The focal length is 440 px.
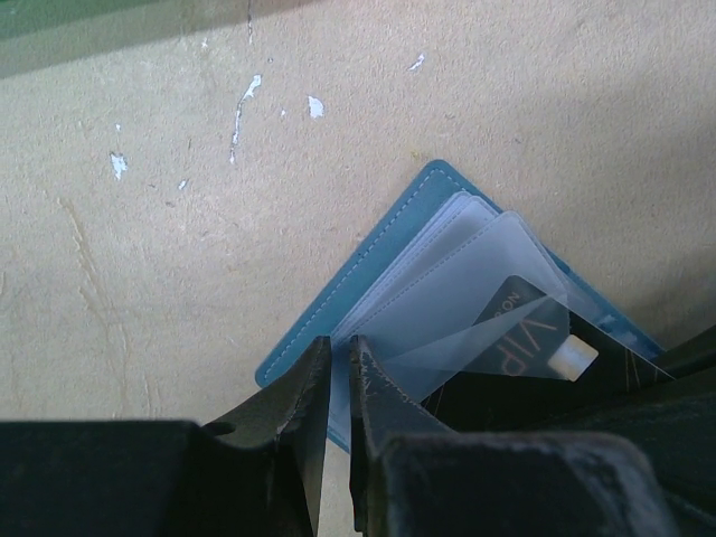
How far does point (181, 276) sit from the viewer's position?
15.7cm

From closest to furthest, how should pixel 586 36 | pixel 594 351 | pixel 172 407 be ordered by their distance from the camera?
pixel 594 351 < pixel 586 36 < pixel 172 407

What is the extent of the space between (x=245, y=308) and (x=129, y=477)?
0.430 feet

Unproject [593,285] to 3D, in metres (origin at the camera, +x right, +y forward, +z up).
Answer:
(0.083, 0.157, -0.005)

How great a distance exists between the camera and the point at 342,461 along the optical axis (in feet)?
0.56

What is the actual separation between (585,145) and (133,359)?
0.591 ft

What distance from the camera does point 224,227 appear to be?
0.15m

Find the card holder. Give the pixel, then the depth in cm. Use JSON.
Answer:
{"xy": [337, 303], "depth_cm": 15.7}

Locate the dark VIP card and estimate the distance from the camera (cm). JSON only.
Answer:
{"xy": [526, 329], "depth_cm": 12.8}

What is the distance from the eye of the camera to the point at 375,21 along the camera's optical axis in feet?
0.46

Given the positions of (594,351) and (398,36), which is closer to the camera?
(594,351)

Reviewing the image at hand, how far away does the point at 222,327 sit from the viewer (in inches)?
6.29

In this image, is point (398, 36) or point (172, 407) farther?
point (172, 407)

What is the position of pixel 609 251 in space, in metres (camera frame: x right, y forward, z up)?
(0.088, 0.154, 0.008)

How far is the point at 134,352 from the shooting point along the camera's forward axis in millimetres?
162

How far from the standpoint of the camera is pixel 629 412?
104 mm

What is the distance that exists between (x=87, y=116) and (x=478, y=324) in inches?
5.90

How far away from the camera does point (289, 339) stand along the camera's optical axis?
16.1 cm

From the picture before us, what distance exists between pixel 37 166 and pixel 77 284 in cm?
4.3
